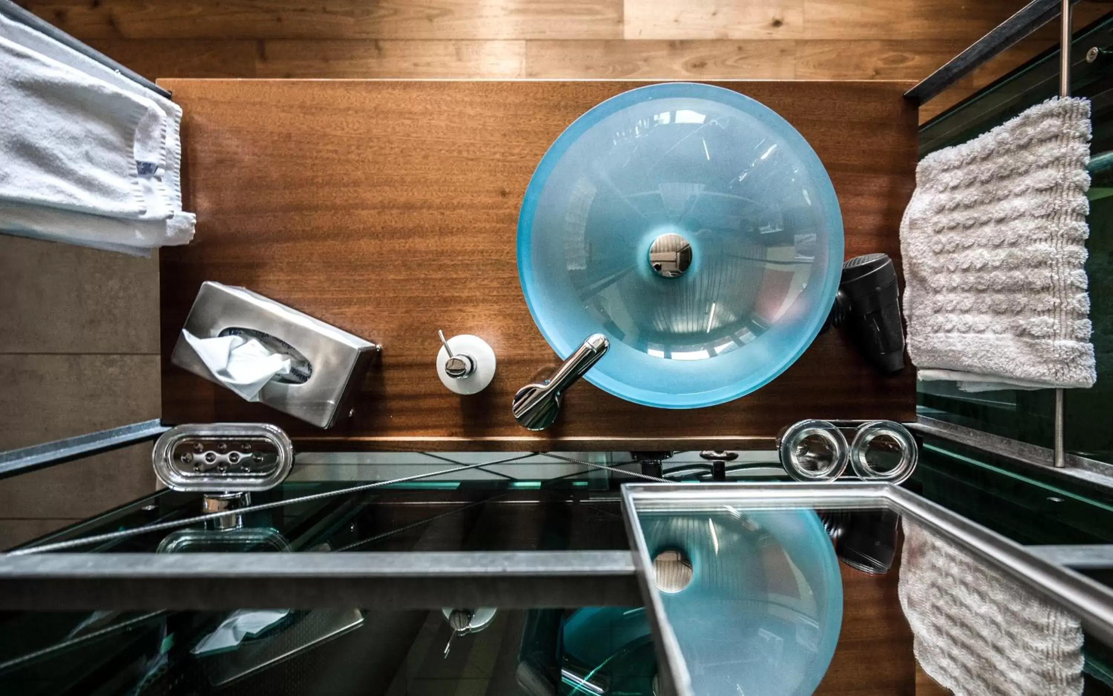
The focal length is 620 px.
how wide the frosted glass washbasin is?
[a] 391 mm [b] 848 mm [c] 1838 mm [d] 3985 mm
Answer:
a
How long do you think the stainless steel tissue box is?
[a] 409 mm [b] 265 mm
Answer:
b
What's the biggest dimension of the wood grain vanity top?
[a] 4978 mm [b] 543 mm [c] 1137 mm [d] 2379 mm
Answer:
c
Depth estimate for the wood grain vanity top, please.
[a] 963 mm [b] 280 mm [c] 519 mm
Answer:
a
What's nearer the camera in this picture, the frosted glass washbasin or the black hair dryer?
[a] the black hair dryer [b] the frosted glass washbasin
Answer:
b
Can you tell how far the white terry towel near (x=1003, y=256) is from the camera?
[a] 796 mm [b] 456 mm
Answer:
a
